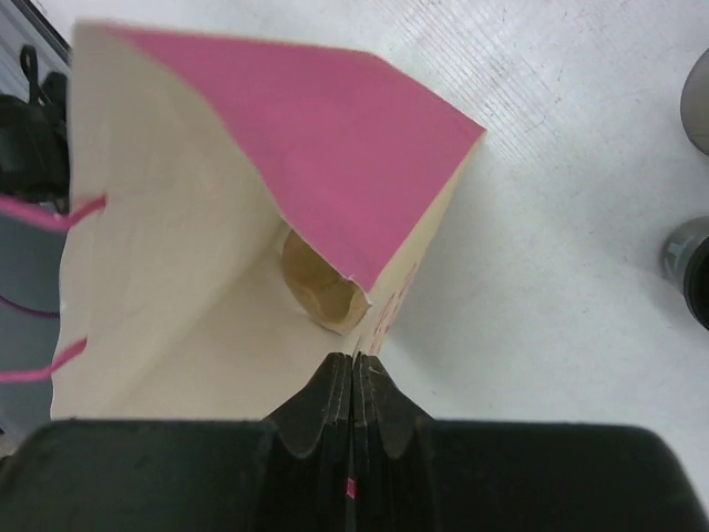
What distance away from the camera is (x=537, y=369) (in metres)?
0.428

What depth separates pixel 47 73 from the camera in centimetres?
45.9

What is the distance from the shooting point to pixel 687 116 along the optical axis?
0.332 m

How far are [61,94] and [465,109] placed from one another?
0.408m

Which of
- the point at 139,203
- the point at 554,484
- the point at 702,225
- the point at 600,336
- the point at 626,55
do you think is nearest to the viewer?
the point at 554,484

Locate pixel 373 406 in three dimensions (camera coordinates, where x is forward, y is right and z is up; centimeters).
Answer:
(7.8, 0.4, -2.5)

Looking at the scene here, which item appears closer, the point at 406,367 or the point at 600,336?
the point at 600,336

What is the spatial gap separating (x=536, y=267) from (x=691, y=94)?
0.173m

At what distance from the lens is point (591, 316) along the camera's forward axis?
0.400 metres

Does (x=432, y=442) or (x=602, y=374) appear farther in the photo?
(x=602, y=374)

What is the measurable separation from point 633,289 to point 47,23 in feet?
2.104

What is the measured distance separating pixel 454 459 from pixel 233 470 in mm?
16

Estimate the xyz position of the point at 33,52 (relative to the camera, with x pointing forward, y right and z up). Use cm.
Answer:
(44.5, -32.8, 21.8)

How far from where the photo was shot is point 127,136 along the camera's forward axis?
0.176 m

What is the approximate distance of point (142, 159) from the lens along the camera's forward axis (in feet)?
0.614

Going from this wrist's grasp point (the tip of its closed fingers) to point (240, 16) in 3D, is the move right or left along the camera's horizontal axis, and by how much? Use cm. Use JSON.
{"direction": "left", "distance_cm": 10.2}

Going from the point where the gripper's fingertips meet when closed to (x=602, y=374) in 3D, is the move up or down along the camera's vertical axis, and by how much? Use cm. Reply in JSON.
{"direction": "down", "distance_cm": 8.6}

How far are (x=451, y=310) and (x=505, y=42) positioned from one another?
24.3 centimetres

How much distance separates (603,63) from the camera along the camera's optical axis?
342mm

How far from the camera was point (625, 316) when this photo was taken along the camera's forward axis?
0.392 m

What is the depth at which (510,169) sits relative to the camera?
0.382 metres

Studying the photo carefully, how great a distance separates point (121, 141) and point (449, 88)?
28.8cm

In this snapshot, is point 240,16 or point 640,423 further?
point 240,16

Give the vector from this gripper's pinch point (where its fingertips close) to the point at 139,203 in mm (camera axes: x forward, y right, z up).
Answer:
(52, -96, 47)

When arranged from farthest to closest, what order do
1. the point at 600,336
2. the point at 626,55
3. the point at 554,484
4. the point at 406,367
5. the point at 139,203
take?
the point at 406,367
the point at 600,336
the point at 626,55
the point at 139,203
the point at 554,484

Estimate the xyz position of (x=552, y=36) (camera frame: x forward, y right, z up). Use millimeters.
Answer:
(345, 160, 183)

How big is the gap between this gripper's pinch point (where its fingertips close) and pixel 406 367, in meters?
0.335
